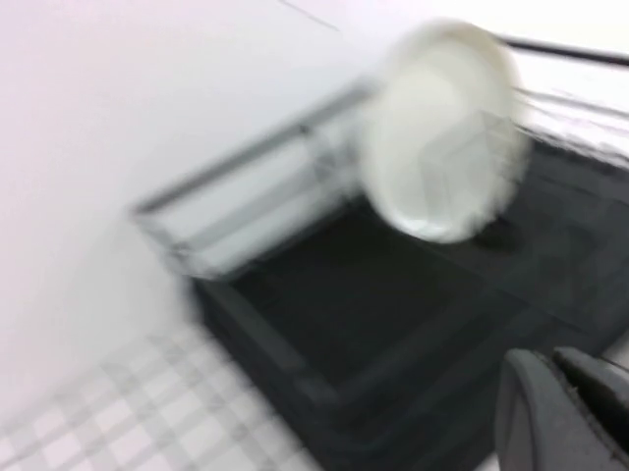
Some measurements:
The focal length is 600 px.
Input: How far into the scene is the point at column 135, row 183, counting from the camera? Give it in millimetres.
Output: 517 mm.
Input: camera to the point at column 92, row 378 distance pls
Give it in millimetres.
Output: 574 mm.
Input: What's the z-distance of the point at column 257, row 30 from the camera? Give it in millimetres.
Output: 526 mm.
Input: Need depth of the point at column 411, row 323 from the camera. Give it in millimetres.
Output: 509 mm.
